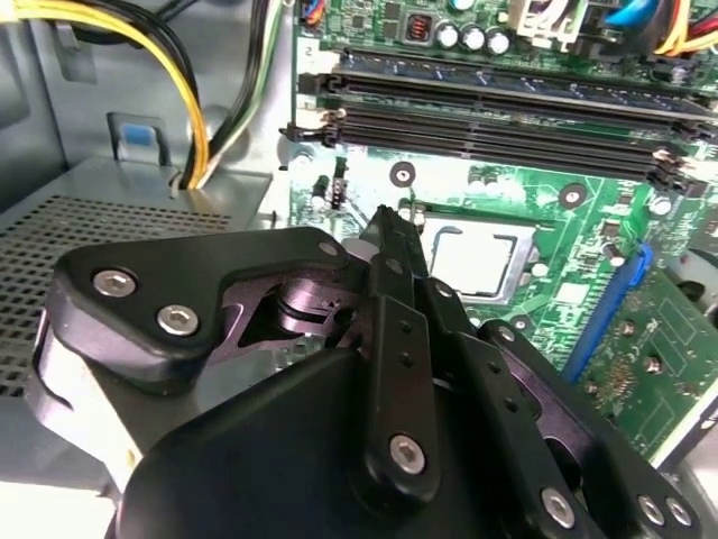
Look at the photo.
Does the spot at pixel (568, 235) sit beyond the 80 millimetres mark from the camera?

Yes

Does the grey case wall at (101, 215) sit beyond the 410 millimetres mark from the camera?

No

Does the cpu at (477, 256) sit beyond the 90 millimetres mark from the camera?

Yes

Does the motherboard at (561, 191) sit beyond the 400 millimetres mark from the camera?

No

